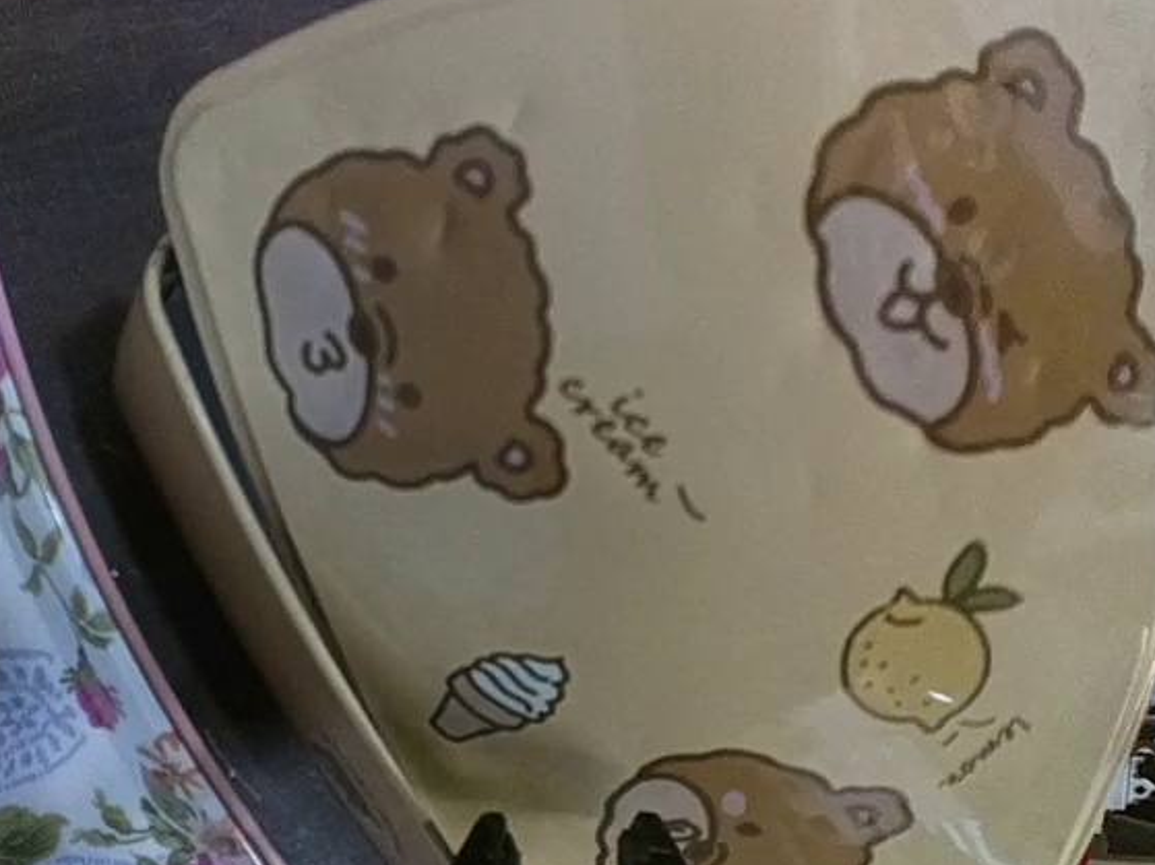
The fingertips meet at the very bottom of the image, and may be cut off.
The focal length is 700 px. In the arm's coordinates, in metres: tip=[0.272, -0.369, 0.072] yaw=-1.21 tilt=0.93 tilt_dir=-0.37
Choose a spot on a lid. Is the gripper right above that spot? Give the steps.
Lid: pixel (703, 343)
Where the gripper would land: (568, 843)
Offset right in the picture ≈ -0.018 m, ignoring height (the point only appears right of the landing spot because of the viewpoint)
Offset up in the picture ≈ 0.059 m
Picture right, in the arm's axes = (cos(yaw), sin(yaw)) = (cos(-1.21), sin(-1.21)) = (0.353, -0.936)
Picture up, in the arm's axes = (-sin(yaw), cos(yaw)) = (0.936, 0.353)
Move = offset right × picture right + offset up × picture up = -0.018 × (0.353, -0.936) + 0.059 × (0.936, 0.353) = (0.049, 0.038) m
Goal = tip + move = (0.272, -0.369) + (0.049, 0.038) = (0.321, -0.331) m
Distance to move = √(0.049² + 0.038²) = 0.062 m
Lined up (within 0.02 m)? 0.062 ≥ 0.02, so no
